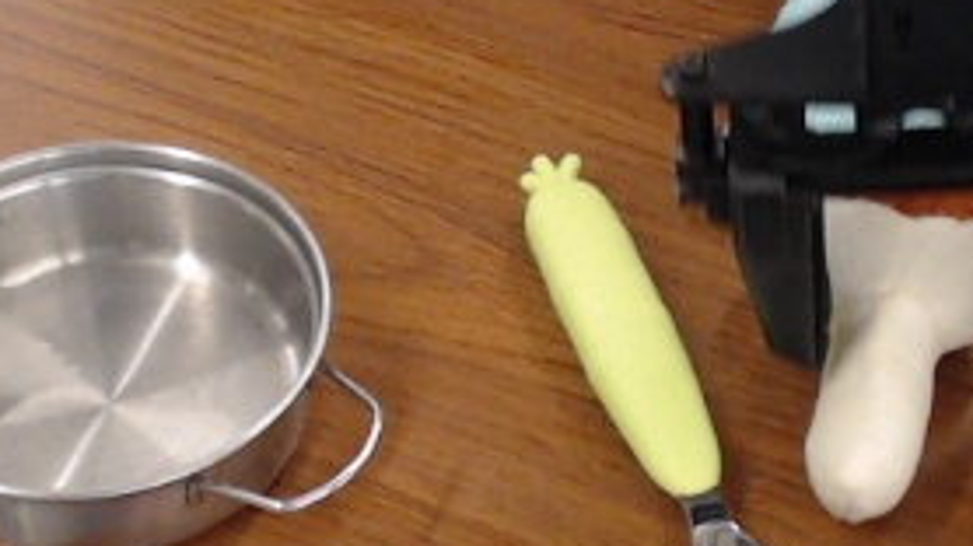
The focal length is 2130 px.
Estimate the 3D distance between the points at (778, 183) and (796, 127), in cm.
2.0
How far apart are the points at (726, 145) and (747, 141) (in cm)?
0.9
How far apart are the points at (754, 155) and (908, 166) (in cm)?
3.0
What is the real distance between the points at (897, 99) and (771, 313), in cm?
5.4
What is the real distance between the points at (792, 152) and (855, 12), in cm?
3.0
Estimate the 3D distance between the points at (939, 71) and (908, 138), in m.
0.025
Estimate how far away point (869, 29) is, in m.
0.386
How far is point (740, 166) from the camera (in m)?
0.398
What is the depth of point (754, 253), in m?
0.407
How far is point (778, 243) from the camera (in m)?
0.404
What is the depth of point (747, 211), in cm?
40.0
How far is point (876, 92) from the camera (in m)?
0.386
